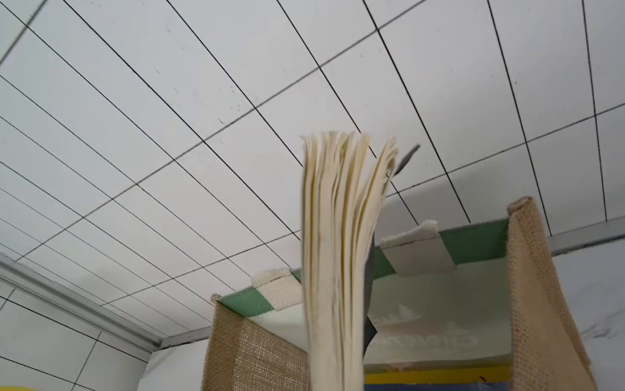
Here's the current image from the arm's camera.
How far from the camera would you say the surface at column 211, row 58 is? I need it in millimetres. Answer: Roughly 342 millimetres.
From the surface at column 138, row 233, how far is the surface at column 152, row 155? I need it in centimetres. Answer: Roughly 16.6 centimetres.
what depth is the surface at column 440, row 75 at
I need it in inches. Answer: Roughly 12.3 inches.
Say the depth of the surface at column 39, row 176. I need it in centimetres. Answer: Roughly 49.7 centimetres.
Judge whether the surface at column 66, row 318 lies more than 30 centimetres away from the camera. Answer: Yes.
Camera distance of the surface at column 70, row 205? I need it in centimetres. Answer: Roughly 53.0 centimetres.
